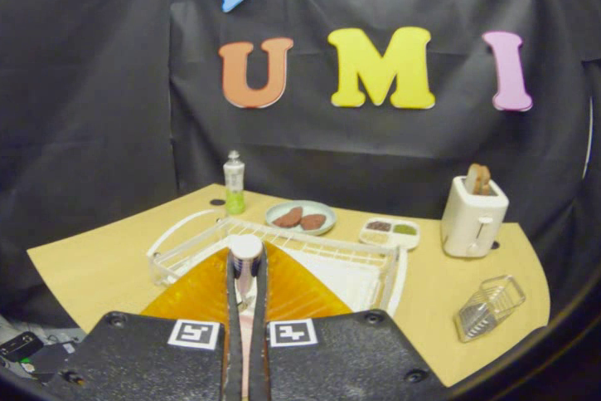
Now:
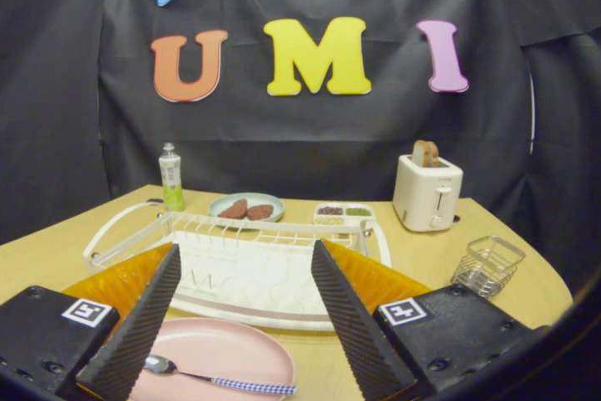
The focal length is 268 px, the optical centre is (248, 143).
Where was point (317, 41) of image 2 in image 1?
[381, 53]
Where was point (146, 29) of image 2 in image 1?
[213, 35]
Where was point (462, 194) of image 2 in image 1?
[508, 221]
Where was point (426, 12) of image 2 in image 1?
[492, 22]
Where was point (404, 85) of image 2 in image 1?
[467, 101]
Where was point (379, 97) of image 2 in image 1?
[442, 112]
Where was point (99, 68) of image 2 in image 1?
[170, 72]
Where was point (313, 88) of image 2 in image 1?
[377, 100]
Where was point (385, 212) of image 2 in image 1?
[431, 231]
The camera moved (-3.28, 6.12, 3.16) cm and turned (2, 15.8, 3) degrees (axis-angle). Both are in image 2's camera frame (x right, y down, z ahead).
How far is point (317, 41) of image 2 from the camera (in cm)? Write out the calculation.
In image 1: (381, 53)
Lens distortion: too large to triangulate
Depth by eye: about 83.4 cm
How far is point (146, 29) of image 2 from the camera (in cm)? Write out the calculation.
In image 1: (213, 35)
Lens distortion: too large to triangulate
Depth by eye: about 96.5 cm
